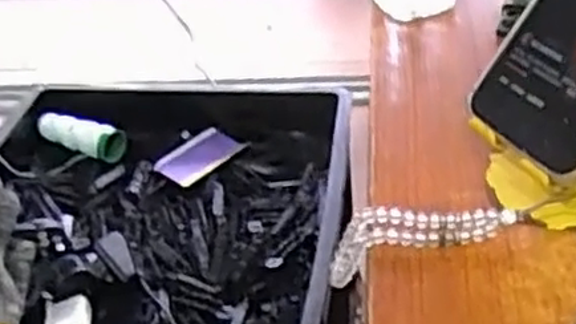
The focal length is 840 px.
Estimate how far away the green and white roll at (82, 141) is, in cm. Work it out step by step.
Opposite edges: (36, 122), (126, 150)
Actual size ≈ 11.7 cm
Size in pixels = sqrt((126 - 36)^2 + (150 - 122)^2) = 94 px
Distance from the camera = focal length * actual size / size in pixels = 840 * 11.7 / 94 = 104.6 cm
